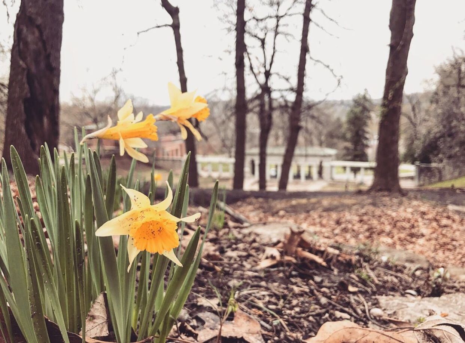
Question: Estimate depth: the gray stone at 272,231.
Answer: 1.70 m

